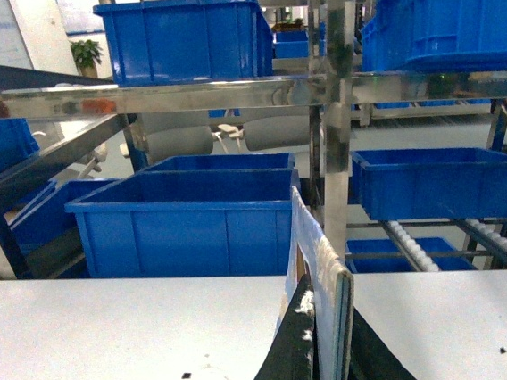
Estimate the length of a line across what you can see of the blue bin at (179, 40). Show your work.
True size ≈ 35.2 cm
Edges: (109, 46), (272, 33)
Apparent size = √((272 - 109)² + (46 - 33)²) = 164 px
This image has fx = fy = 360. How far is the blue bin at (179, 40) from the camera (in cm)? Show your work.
Distance = focal length · true size / apparent size = 360 · 35.2 / 164 = 77.3 cm
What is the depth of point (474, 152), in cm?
128.3
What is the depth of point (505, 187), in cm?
103.0
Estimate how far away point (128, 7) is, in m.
0.70
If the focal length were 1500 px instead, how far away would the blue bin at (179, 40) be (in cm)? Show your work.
Distance = focal length · true size / apparent size = 1500 · 35.2 / 164 = 322.0 cm
